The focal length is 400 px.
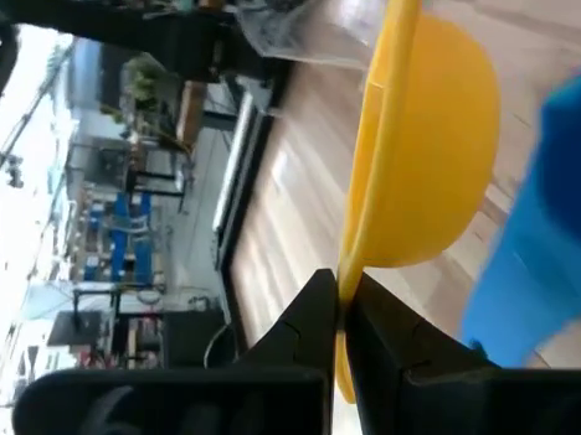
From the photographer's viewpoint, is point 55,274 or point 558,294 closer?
point 558,294

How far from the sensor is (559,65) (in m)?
0.203

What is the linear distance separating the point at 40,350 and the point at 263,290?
4.350 metres

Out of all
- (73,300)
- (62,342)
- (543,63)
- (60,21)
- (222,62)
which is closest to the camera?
(543,63)

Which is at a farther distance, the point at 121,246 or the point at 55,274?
the point at 121,246

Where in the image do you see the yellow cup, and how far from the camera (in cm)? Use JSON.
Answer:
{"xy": [421, 155], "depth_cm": 8.6}

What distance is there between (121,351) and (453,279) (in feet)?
14.206

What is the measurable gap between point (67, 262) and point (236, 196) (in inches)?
185.42

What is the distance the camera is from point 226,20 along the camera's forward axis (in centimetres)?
51.5

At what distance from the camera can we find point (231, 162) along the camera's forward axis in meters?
0.770

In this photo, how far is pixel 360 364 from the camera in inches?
3.21

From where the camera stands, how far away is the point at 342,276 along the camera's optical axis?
0.091 metres

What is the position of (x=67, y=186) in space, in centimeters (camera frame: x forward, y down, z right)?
(484.3, -36.8, -263.8)

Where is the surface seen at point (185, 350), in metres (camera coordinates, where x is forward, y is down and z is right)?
(3.512, 1.153, -0.907)

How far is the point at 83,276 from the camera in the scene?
470.6 centimetres

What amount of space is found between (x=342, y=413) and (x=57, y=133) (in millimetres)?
5142

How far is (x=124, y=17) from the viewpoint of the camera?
473mm

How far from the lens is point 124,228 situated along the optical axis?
5220mm
